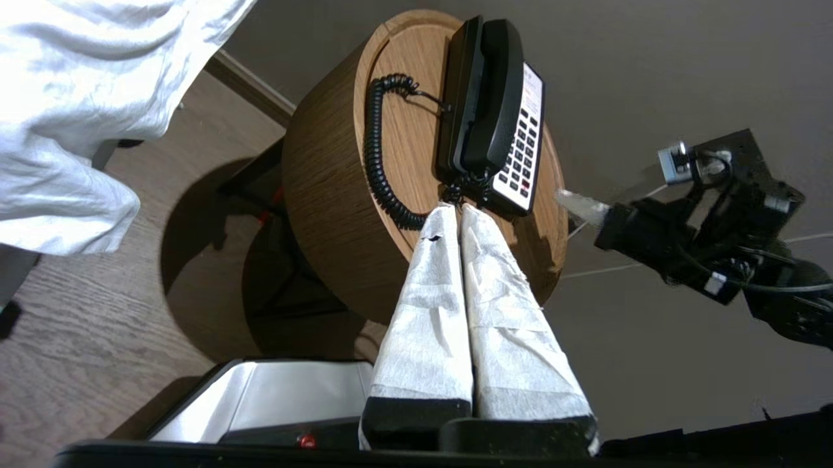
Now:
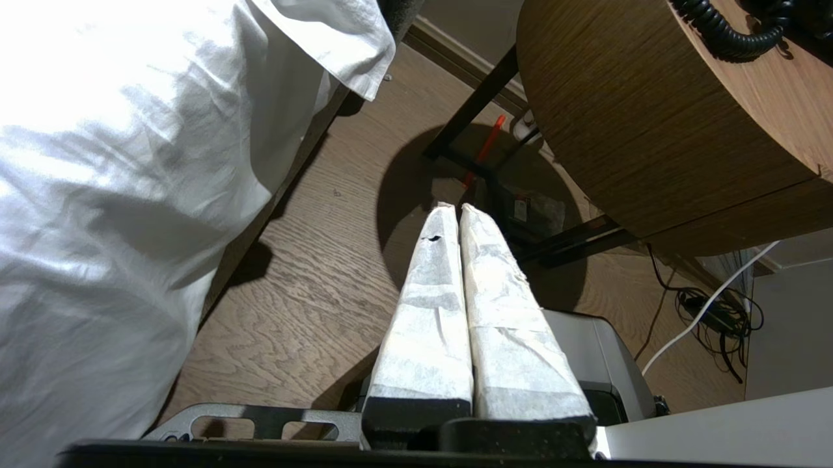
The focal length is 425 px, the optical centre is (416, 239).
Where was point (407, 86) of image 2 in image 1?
[202, 117]
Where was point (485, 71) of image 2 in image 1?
[287, 111]
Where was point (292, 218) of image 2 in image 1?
[50, 267]
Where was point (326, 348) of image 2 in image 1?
[94, 405]
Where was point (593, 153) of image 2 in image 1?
[334, 269]
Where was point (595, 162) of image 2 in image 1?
[336, 276]
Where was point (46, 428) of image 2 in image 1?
out of view
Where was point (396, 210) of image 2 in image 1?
[183, 250]
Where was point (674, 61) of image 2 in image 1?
[376, 232]
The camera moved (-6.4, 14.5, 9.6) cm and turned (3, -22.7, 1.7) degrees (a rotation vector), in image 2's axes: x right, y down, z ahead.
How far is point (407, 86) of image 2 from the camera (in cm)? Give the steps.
Match in image 1: (202, 117)
Lens distortion: small
Without the rotation = (202, 117) rotated by (-3, 22.7, -1.7) degrees = (385, 156)
Shift in y = 156 - 86 = 70 px
Pixels from centre = 156 - 239 = -83 px
Depth = (focal length · move down - pixels from centre · move ahead) / shift = (425 · 14.5 - (-83) · 9.6) / 70 = (6162.5 - (-796.8)) / 70 = 6959.3 / 70 = 99.4 cm
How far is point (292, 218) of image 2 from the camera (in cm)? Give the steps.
Match in image 1: (50, 267)
Lens distortion: small
Without the rotation = (50, 267) rotated by (-3, 22.7, -1.7) degrees = (278, 288)
Shift in y = 288 - 218 = 70 px
Pixels from centre = 288 - 239 = 49 px
Depth = (focal length · move down - pixels from centre · move ahead) / shift = (425 · 14.5 - 49 · 9.6) / 70 = (6162.5 - 470.4) / 70 = 5692.1 / 70 = 81.3 cm
